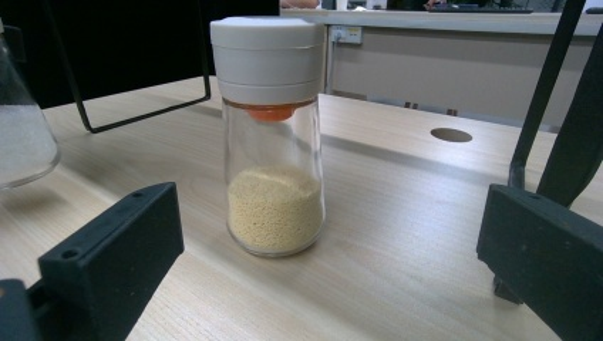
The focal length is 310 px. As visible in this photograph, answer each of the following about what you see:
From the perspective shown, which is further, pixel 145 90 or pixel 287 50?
pixel 145 90

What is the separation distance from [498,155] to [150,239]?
14.70 inches

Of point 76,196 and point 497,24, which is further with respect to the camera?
point 497,24

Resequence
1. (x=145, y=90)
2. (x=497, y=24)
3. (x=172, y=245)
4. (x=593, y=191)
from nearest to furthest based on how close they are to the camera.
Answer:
1. (x=172, y=245)
2. (x=593, y=191)
3. (x=145, y=90)
4. (x=497, y=24)

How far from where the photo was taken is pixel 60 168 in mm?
304

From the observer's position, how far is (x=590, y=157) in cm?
11.5

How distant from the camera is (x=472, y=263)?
0.20 metres

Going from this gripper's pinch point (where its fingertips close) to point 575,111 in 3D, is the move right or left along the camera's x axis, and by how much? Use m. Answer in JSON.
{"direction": "right", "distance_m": 0.093}

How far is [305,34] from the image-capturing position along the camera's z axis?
12.8 cm

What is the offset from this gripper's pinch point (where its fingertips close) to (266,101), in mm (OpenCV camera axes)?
(-24, -38, 27)

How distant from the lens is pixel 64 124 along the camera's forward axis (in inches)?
16.20

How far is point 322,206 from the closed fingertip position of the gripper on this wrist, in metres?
0.09

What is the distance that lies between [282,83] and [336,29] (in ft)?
5.59

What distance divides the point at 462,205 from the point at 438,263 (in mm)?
80

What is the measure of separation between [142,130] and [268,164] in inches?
11.91

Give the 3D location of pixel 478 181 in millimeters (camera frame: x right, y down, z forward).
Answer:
(170, 10, 295)

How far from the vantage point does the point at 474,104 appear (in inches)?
55.69

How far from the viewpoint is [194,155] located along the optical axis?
1.095 feet

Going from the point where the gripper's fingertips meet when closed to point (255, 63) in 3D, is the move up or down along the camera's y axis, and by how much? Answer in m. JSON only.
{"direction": "up", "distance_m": 0.052}

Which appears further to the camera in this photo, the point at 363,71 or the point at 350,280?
the point at 363,71

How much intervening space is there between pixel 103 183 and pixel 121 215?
0.25 metres

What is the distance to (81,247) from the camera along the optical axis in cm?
5.7

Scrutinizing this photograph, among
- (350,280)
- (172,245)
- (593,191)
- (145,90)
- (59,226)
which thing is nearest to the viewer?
(172,245)

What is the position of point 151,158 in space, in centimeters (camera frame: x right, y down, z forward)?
(-15.9, -1.3, 32.8)

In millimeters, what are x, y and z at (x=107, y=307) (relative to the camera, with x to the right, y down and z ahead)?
(-38, 27, 60)

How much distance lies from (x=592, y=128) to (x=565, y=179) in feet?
0.07

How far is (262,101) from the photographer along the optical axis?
140 mm
